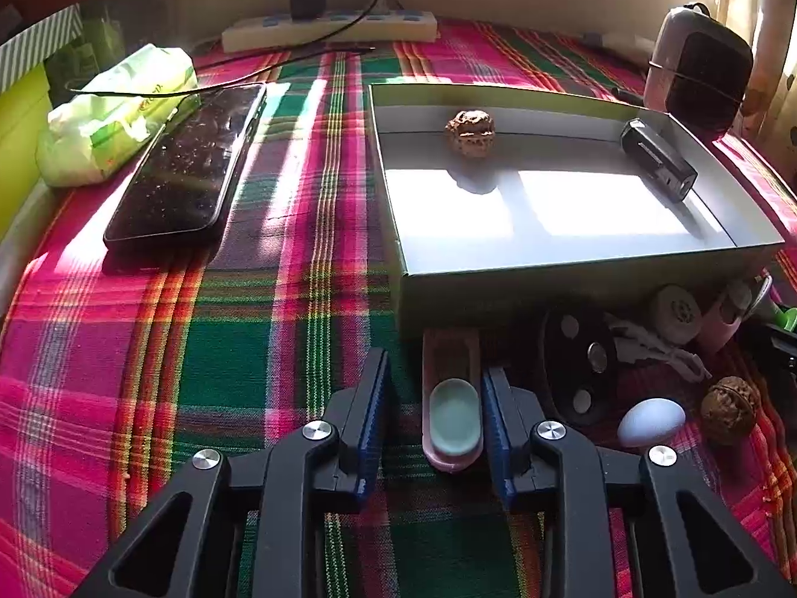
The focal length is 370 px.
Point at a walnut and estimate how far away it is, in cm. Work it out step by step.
Position in the image: (470, 131)
Opposite edges: (446, 134), (495, 134)
Apparent size = 495 − 446 = 49 px
Physical size ≈ 2.8 cm
Distance from the camera = focal length × physical size ÷ apparent size = 370 × 2.8 ÷ 49 = 21.1 cm
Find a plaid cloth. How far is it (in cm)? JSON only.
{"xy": [119, 357], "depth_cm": 11.3}
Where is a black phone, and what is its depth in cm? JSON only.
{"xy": [179, 191], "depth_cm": 16.3}
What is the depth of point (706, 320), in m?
0.138
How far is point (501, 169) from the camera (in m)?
0.212
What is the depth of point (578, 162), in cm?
23.0
